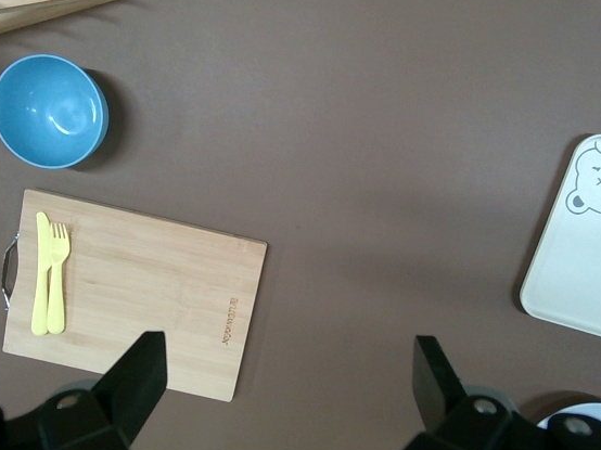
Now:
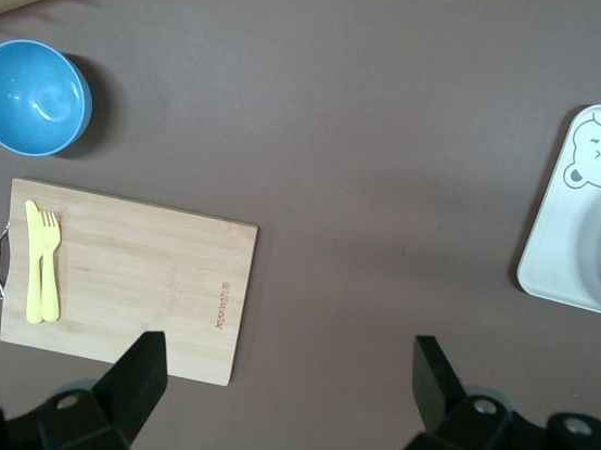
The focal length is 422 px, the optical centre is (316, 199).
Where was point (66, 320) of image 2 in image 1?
[71, 332]
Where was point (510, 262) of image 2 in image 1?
[513, 284]
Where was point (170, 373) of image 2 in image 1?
[174, 386]
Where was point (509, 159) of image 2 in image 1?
[514, 184]
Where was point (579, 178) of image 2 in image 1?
[581, 204]
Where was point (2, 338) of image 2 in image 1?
[5, 349]
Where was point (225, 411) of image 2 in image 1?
[227, 427]
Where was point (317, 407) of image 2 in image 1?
[320, 424]
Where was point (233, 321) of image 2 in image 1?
[240, 337]
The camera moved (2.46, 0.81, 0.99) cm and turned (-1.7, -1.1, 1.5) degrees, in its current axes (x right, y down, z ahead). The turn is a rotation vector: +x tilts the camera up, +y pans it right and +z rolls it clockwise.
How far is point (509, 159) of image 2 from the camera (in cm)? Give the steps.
Match in image 1: (514, 184)
Lens distortion: small
With the camera's turn undone = (514, 184) rotated by (1.7, 1.1, -1.5) degrees = (524, 166)
Disparity in x = 524 − 509 = 15 px
Pixels from centre = 524 − 316 = 208 px
Depth = (focal length × move right − pixels from centre × move ahead) ÷ disparity = (422 × 2.46 − 208 × 0.99) ÷ 15 = (1038.12 − 205.92) ÷ 15 = 832.2 ÷ 15 = 55.5 cm
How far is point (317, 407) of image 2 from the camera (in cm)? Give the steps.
Match in image 1: (320, 424)
Lens distortion: small
With the camera's turn undone = (320, 424) rotated by (1.7, 1.1, -1.5) degrees = (334, 408)
Disparity in x = 334 − 317 = 17 px
Pixels from centre = 334 − 316 = 18 px
Depth = (focal length × move right − pixels from centre × move ahead) ÷ disparity = (422 × 2.46 − 18 × 0.99) ÷ 17 = (1038.12 − 17.82) ÷ 17 = 1020.3 ÷ 17 = 60.0 cm
